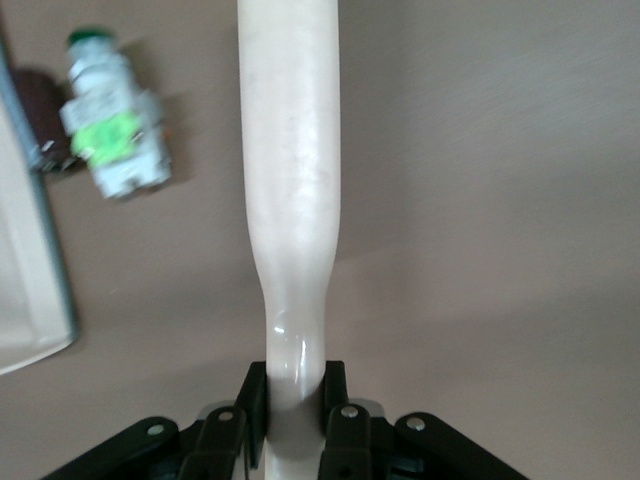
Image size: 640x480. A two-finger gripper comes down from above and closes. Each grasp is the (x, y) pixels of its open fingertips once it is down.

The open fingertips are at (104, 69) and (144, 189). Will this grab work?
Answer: No

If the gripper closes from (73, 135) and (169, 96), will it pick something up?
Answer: Yes

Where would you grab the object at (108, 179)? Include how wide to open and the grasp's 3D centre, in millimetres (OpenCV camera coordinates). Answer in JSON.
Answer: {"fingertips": [[76, 155], [175, 102]], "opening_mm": 69, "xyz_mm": [-110, -62, 214]}

